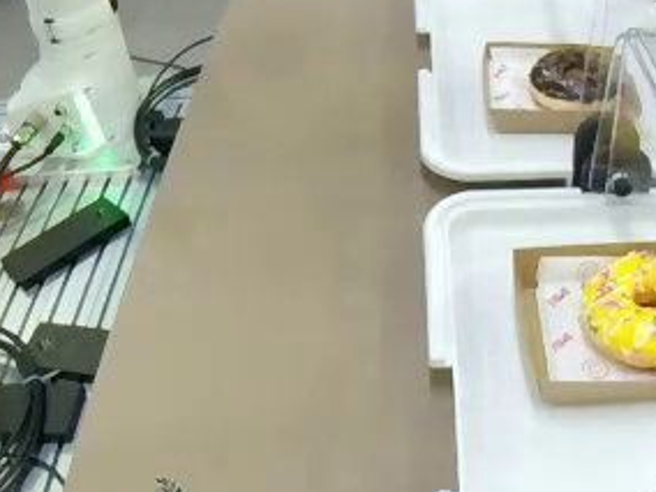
In this image, the depth of the point at x=331, y=465 is roughly 20.2 inches.
Of the point at x=63, y=338 and the point at x=326, y=419, the more remote from the camera is the point at x=63, y=338.
The camera's distance to the point at x=537, y=202 is greater than its distance to the point at x=158, y=433 by 3.9 inches.
The z-distance from the camera to the point at x=137, y=19 is 117.6 inches.
From the look of it, the point at x=51, y=121 is 40.8 inches from the camera.
